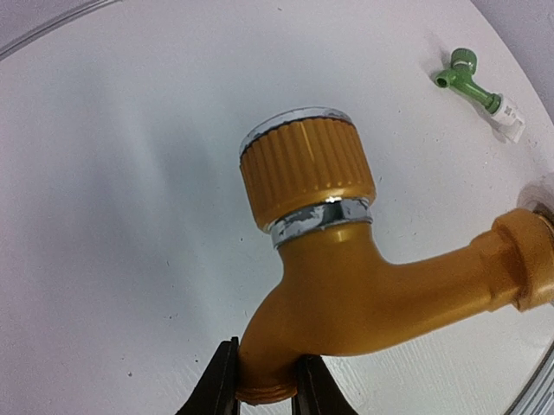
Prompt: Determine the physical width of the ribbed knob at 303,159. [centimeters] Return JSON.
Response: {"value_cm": 3.6}

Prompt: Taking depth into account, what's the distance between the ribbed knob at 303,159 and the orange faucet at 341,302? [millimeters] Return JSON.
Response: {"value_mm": 37}

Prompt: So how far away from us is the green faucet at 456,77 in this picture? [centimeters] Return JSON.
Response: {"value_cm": 30.1}

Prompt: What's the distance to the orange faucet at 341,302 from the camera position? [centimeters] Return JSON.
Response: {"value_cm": 6.8}

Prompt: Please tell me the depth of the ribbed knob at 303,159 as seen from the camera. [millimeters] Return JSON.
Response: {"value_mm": 75}

